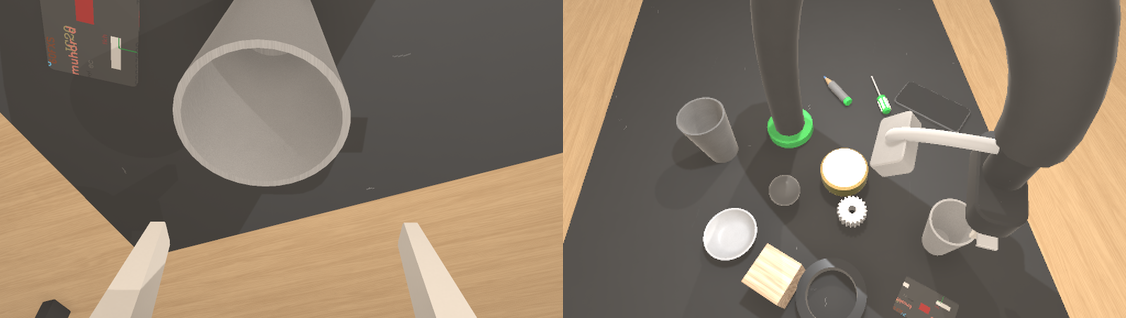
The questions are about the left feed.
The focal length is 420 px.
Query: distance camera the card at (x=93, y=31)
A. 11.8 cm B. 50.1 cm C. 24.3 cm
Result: C. 24.3 cm
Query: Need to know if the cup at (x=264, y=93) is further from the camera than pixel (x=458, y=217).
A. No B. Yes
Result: A. No
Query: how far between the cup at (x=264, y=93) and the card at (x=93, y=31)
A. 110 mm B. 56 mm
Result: A. 110 mm
